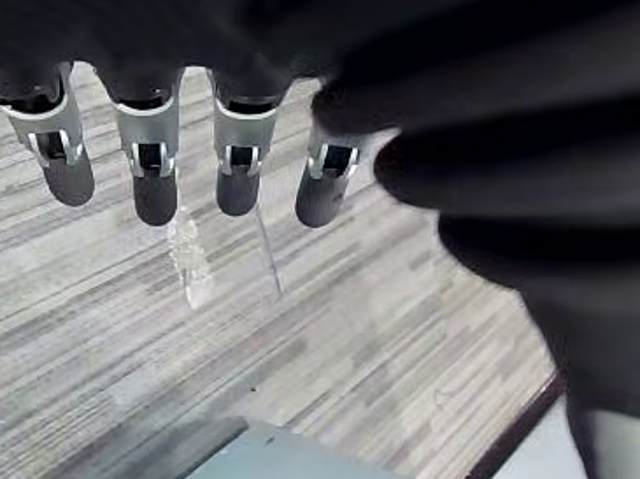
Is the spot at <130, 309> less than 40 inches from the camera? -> Yes
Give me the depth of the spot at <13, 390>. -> Approximately 22.6 inches
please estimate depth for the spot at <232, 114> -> Approximately 5.0 inches
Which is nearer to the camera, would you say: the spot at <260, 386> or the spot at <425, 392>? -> The spot at <260, 386>
